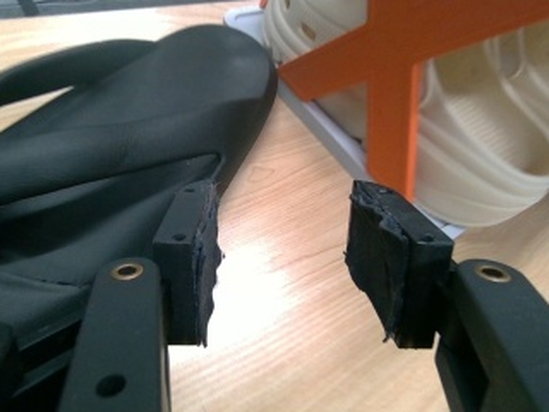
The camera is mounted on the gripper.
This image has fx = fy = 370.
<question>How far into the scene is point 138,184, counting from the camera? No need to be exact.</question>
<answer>It's about 0.19 meters away.</answer>
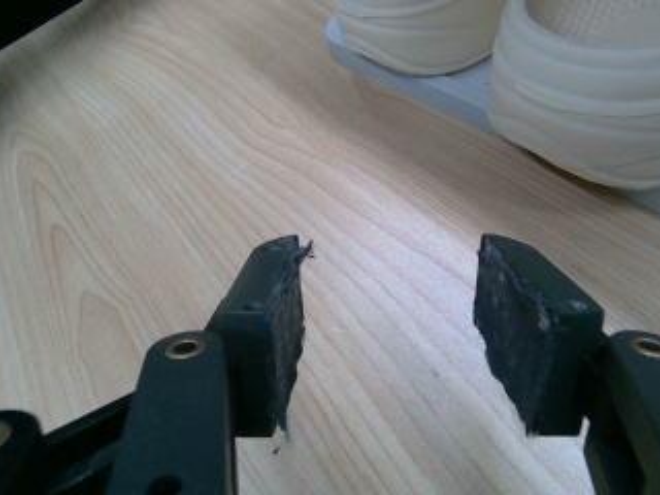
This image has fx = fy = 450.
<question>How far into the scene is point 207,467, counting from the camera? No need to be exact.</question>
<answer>It's about 0.05 meters away.</answer>
